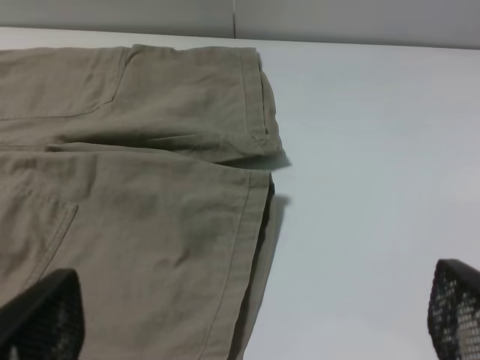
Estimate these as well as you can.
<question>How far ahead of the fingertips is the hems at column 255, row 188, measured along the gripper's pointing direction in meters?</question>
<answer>0.318m</answer>
